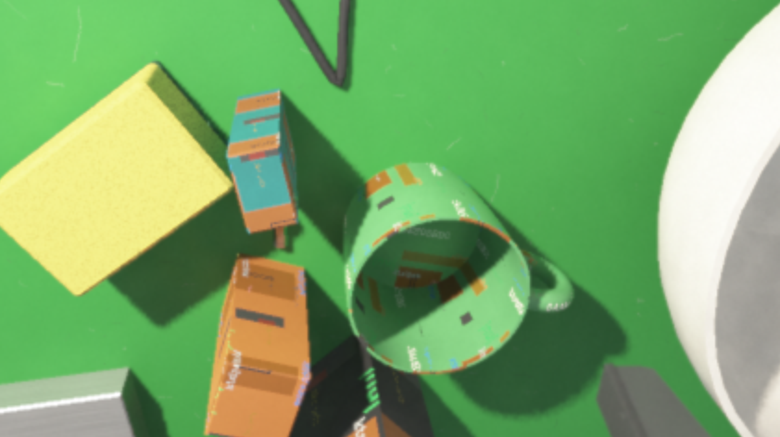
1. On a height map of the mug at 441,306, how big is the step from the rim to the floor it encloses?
~66 mm
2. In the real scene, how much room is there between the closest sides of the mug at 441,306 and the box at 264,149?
~33 mm
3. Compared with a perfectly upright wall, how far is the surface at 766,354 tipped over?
~31 deg
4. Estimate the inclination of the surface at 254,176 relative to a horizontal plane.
~0 deg
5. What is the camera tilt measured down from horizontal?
~63 deg
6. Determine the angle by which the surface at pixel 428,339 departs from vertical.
~2 deg
